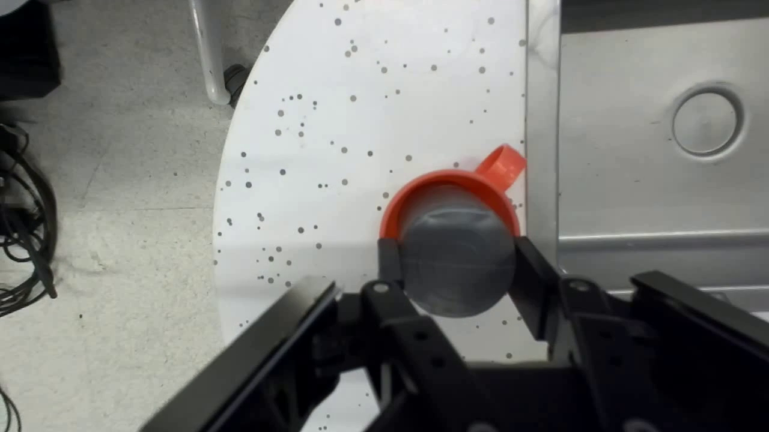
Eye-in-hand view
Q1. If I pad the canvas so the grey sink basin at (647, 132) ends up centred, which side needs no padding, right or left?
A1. Left.

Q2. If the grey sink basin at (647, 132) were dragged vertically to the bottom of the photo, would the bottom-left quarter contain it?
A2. No.

